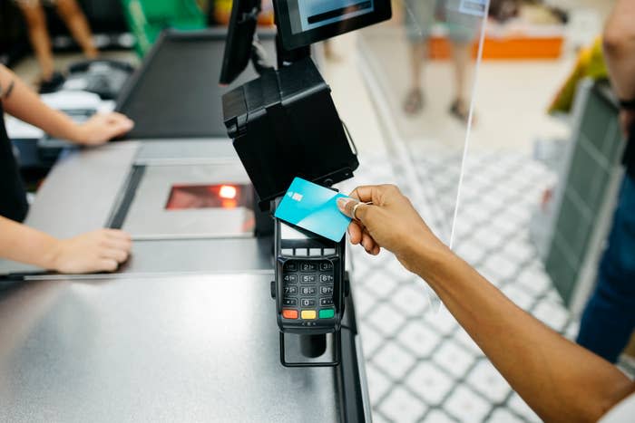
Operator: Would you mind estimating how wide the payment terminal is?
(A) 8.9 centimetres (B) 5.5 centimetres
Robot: A
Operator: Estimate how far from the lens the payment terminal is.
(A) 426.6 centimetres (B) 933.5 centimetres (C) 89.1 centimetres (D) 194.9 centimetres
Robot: C
